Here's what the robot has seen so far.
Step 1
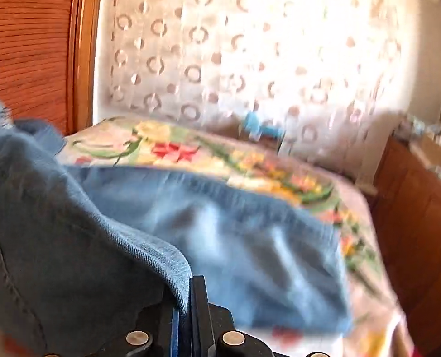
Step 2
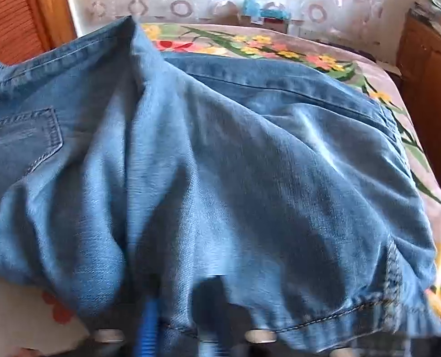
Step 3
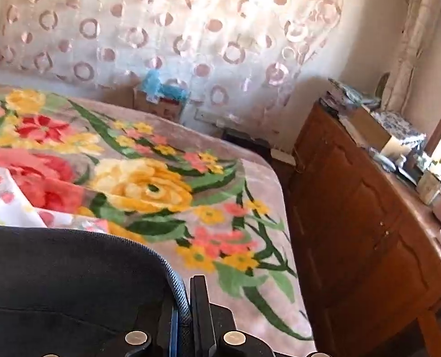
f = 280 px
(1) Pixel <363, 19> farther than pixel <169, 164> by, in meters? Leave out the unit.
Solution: 0.63
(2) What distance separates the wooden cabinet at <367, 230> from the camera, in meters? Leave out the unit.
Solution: 1.09
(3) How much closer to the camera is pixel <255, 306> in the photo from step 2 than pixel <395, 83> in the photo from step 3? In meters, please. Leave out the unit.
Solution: 1.28
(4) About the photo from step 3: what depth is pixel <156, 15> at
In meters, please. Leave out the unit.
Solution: 1.46
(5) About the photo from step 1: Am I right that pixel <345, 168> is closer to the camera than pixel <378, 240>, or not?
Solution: No
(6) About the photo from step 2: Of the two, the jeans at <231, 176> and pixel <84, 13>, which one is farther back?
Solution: pixel <84, 13>
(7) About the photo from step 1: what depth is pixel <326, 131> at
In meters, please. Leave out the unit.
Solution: 1.92
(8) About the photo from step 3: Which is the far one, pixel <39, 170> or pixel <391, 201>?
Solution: pixel <391, 201>
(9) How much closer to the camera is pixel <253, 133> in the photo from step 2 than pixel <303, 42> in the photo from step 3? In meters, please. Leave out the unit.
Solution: 1.43
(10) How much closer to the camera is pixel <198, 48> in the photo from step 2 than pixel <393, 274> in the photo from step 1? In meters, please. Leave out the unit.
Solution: 0.40
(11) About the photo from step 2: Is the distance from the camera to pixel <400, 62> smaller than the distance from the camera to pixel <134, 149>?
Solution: No
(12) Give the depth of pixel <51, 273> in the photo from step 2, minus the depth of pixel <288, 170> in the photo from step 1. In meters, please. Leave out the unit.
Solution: -1.17
